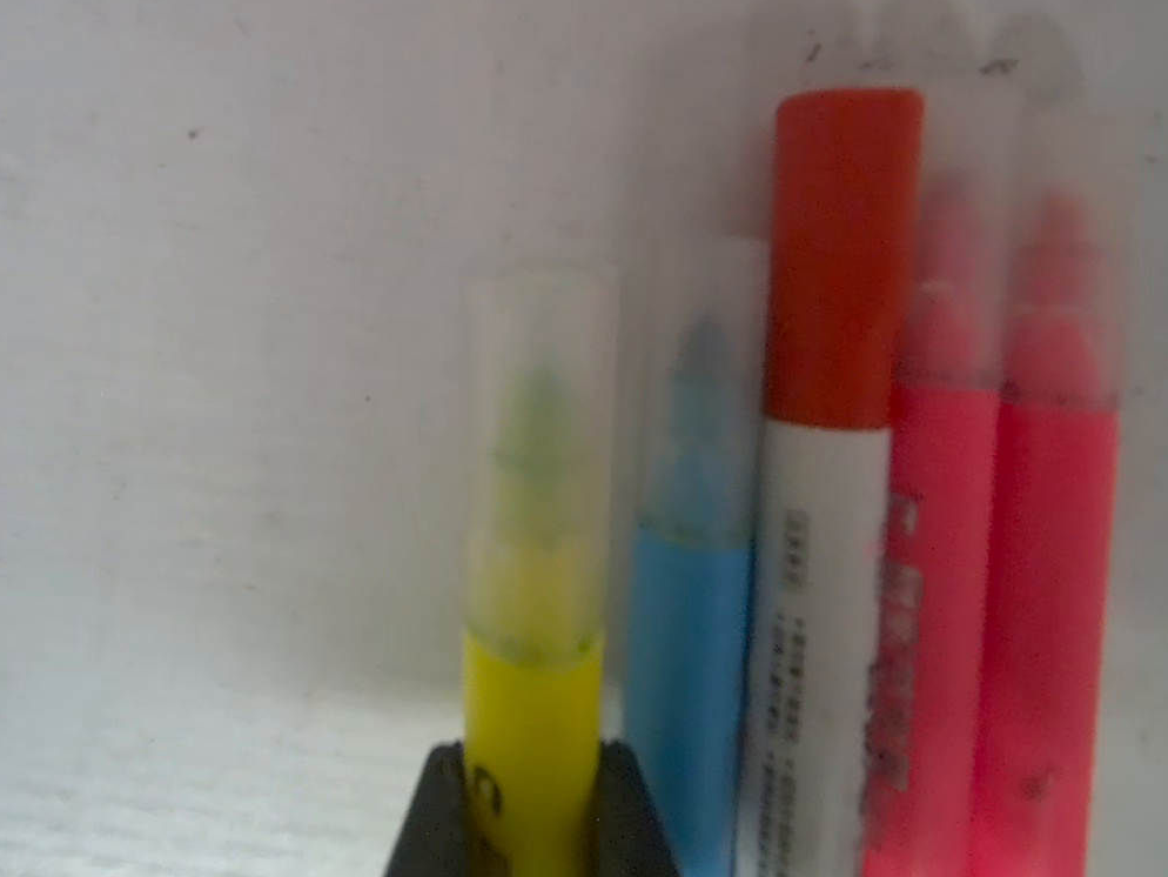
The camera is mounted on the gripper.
Q: If the blue pen @ (710, 290) slid into the pink pen @ (1046, 540), which way would the pink pen @ (1046, 540) get knocked from the camera's view, right or left?
A: right
Q: The pink pen @ (1046, 540) would fall on which page of a book spread, left or right, if the image is printed as-is?
A: right
